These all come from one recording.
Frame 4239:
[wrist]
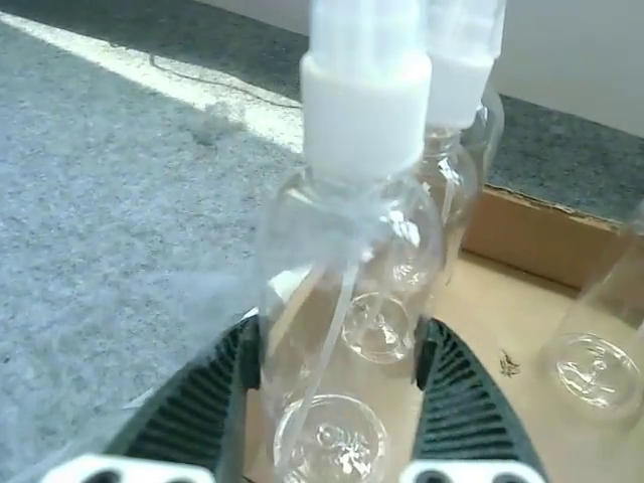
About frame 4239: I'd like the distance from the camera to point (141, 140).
29.0 cm
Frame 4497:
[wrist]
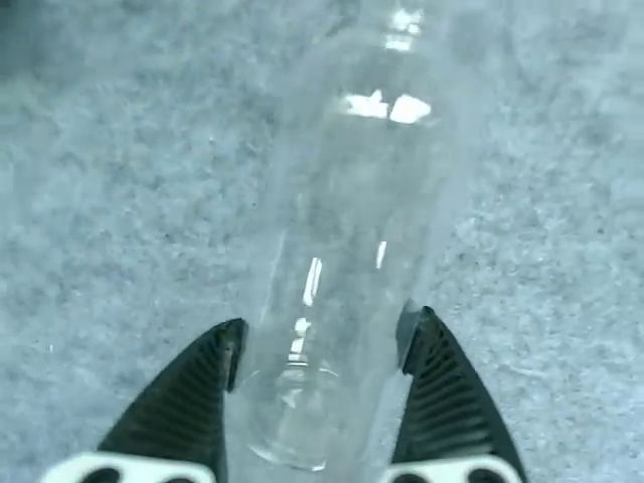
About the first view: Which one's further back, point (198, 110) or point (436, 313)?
point (198, 110)
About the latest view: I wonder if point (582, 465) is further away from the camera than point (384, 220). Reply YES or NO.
YES
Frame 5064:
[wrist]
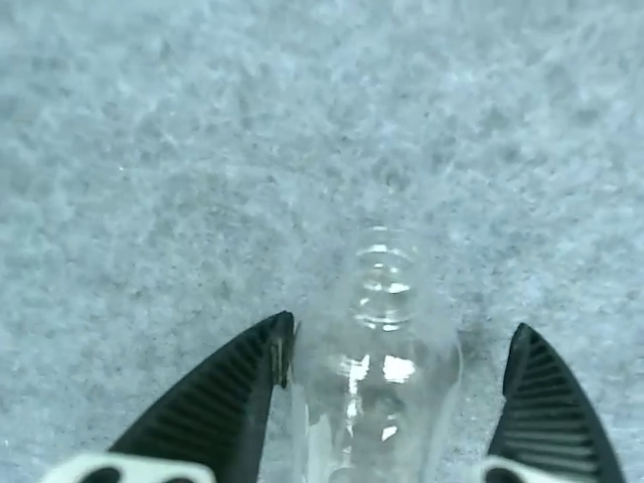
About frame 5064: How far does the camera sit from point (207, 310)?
13.6 cm
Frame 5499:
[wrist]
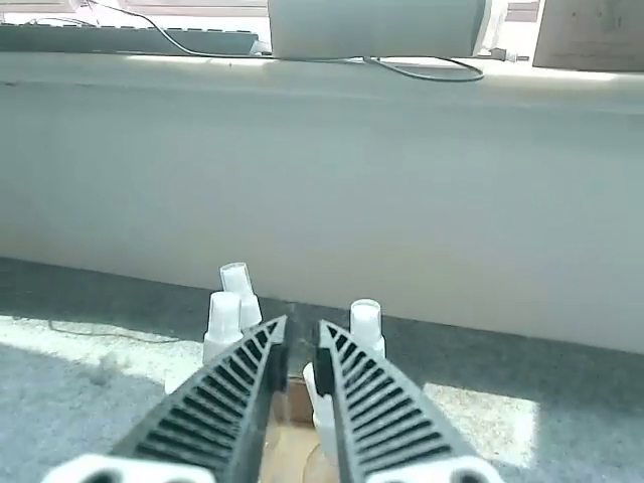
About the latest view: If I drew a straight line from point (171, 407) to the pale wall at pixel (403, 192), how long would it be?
38.8 cm
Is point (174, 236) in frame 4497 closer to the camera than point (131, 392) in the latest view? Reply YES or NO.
YES
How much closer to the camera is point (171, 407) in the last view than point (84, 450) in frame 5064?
9.6 cm
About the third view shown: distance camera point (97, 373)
15.8 cm
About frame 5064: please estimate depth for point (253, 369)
10.2 cm
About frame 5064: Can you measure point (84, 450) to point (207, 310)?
10.2 cm
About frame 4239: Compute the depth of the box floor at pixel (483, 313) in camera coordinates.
20.8 cm
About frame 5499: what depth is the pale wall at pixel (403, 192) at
45.3 cm
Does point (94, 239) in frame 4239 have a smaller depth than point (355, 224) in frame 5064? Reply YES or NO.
NO
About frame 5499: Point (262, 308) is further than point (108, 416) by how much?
15.5 cm
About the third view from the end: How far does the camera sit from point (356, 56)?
10.8 cm
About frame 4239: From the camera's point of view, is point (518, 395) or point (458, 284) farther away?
point (458, 284)
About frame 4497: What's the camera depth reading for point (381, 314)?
12.9 cm
